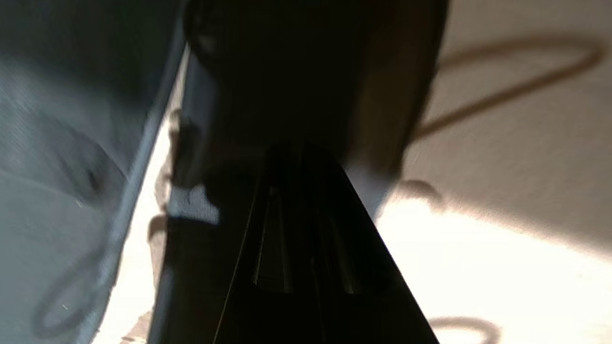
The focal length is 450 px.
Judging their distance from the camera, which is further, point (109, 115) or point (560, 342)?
point (560, 342)

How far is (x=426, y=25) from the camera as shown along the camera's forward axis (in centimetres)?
22.9

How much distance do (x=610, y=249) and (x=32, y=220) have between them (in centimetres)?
31.8

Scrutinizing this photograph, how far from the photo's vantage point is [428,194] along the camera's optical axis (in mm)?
251

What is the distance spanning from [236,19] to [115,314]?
0.560 ft

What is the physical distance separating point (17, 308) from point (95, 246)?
58 millimetres

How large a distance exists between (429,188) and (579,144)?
0.279 ft

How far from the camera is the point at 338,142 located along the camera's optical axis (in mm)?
233

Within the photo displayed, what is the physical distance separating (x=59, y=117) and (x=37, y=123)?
0.035 feet

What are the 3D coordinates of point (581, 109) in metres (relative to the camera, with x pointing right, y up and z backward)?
(0.146, 0.033, -0.252)

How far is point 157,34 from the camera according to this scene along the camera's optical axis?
0.206 m

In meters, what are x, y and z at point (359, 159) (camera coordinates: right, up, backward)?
(0.027, 0.007, -0.239)

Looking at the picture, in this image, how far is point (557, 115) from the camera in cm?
25.1

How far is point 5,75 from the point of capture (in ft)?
0.656

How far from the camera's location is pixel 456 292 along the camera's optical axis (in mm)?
267

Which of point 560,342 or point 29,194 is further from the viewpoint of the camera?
point 560,342

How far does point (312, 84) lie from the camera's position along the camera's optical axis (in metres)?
0.223

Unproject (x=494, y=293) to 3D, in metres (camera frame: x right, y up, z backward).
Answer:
(0.108, -0.070, -0.270)

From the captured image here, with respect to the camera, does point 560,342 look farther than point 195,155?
Yes

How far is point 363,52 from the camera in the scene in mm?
224

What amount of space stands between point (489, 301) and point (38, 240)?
0.824 feet
